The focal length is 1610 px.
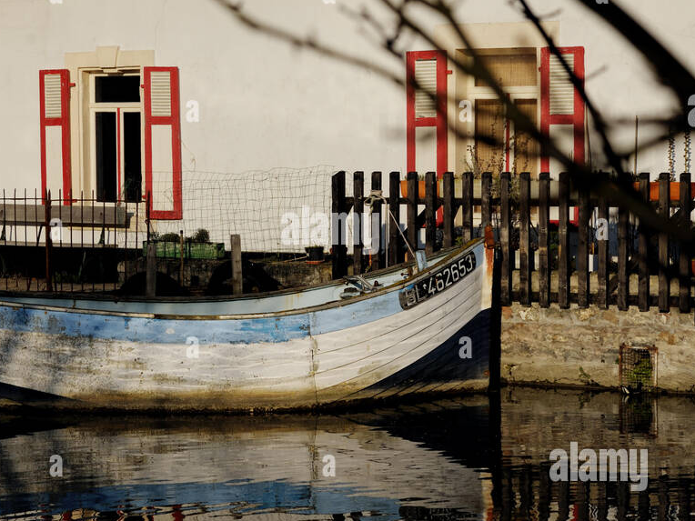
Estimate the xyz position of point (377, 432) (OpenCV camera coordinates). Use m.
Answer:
(0.26, 1.48, 13.88)

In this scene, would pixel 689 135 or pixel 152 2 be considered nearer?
pixel 689 135

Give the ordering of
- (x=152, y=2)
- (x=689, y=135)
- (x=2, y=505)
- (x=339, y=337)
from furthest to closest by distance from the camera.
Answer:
(x=152, y=2) → (x=689, y=135) → (x=339, y=337) → (x=2, y=505)

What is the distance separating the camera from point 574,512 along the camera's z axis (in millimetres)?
10652

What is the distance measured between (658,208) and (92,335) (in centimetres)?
561

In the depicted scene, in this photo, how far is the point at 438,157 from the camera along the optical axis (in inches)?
740

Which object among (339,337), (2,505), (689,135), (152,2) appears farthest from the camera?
(152,2)

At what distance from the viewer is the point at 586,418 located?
47.0 feet

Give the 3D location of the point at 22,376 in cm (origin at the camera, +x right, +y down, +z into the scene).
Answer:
(-299, 107, 1475)

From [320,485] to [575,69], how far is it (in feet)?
26.3

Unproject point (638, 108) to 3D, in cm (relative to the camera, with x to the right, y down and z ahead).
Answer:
(319, -166, 1769)

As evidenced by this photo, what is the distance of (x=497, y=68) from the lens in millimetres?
18788

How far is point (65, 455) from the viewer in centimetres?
1286

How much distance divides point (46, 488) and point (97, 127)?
10206 mm

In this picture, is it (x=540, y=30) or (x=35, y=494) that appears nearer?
(x=35, y=494)

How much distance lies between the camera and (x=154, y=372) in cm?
1459

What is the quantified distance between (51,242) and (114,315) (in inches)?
242

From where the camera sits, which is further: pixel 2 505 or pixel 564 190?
pixel 564 190

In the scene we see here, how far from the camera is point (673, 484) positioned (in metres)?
11.5

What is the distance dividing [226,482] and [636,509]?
2925mm

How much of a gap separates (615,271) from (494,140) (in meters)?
3.18

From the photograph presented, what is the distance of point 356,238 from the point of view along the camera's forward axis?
677 inches

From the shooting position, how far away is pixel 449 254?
49.5ft
